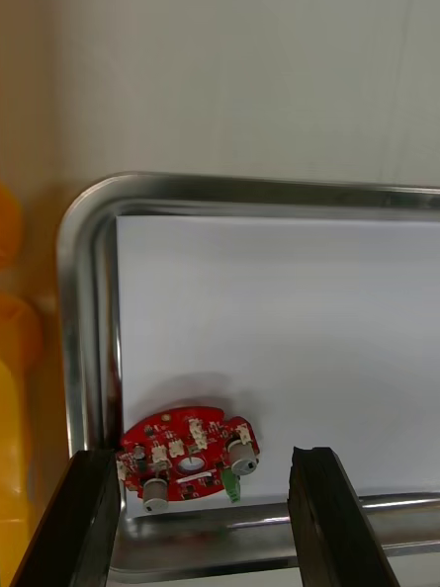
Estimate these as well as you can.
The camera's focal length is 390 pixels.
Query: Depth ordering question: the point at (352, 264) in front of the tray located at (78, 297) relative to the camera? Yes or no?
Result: No
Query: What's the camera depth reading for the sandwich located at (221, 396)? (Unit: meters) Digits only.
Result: Sandwich not found
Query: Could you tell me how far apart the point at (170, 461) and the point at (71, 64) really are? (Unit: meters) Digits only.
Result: 0.231
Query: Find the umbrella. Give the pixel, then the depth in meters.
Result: No umbrella visible
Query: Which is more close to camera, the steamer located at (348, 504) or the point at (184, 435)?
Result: Not in this picture
